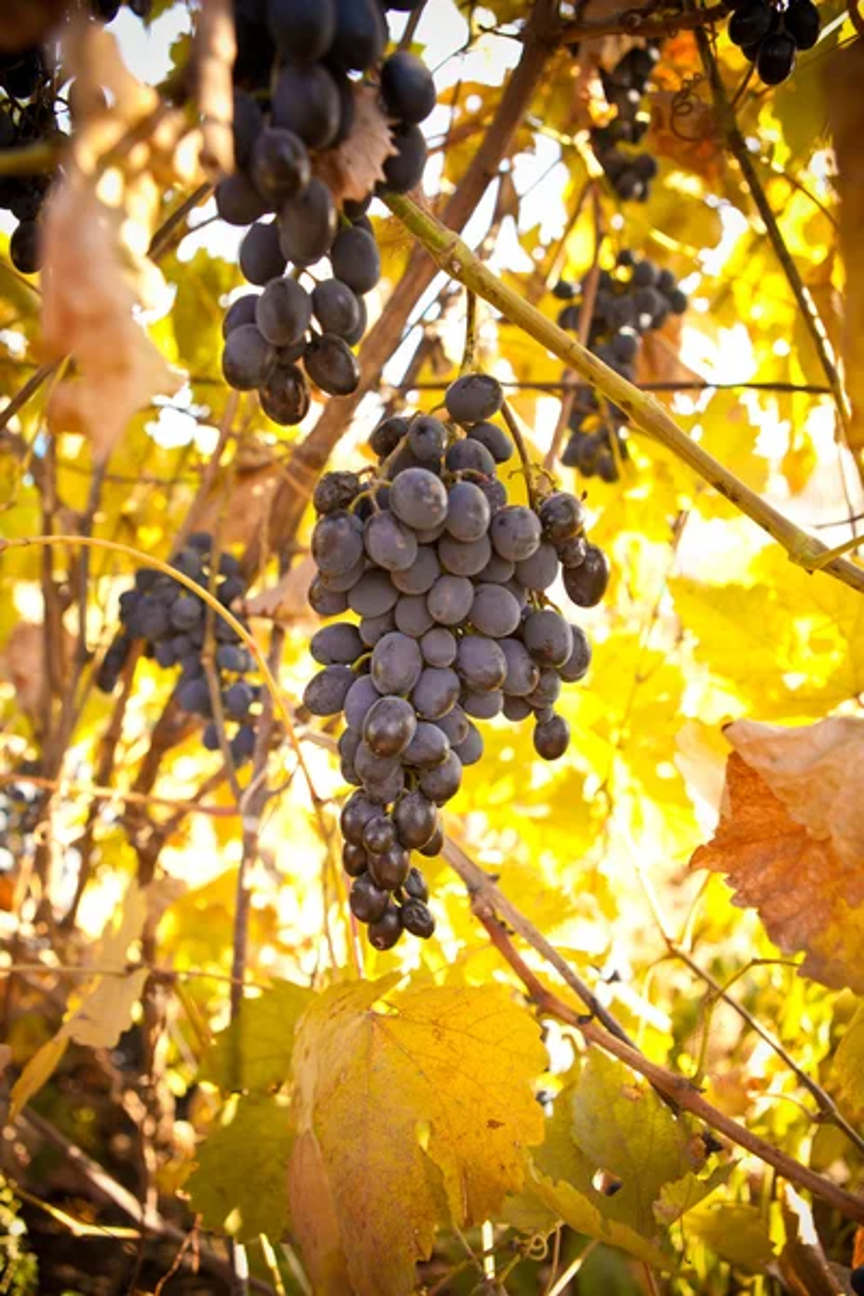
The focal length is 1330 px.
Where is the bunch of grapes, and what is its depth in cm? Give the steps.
Position in the image: (435, 633)
Edge pixels: (383, 949), (478, 374)
Size in the image = sqrt((478 - 383)**2 + (949 - 374)**2) = 583 px
Real size ~ 20.0 cm
Depth = focal length * real size / size in the image = 1330 * 20.0 / 583 = 45.6 cm
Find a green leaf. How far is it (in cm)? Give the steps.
Position in the image: (245, 1169)
Edge pixels: (232, 1236), (260, 1096)
Size in the image = sqrt((260 - 232)**2 + (1236 - 1096)**2) = 143 px
Real size ~ 6.1 cm
Depth = focal length * real size / size in the image = 1330 * 6.1 / 143 = 56.7 cm
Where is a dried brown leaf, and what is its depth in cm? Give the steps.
Position in the image: (357, 152)
Edge pixels: (338, 204), (376, 93)
Size in the image = sqrt((376 - 338)**2 + (204 - 93)**2) = 117 px
Real size ~ 3.1 cm
Depth = focal length * real size / size in the image = 1330 * 3.1 / 117 = 35.2 cm
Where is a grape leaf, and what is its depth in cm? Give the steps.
Position in the image: (413, 1115)
Edge pixels: (370, 1294), (446, 988)
Size in the image = sqrt((446 - 370)**2 + (1294 - 988)**2) = 315 px
Real size ~ 11.5 cm
Depth = focal length * real size / size in the image = 1330 * 11.5 / 315 = 48.6 cm
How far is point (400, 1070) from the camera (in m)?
0.486
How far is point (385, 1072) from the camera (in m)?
0.483
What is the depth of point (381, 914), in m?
0.470
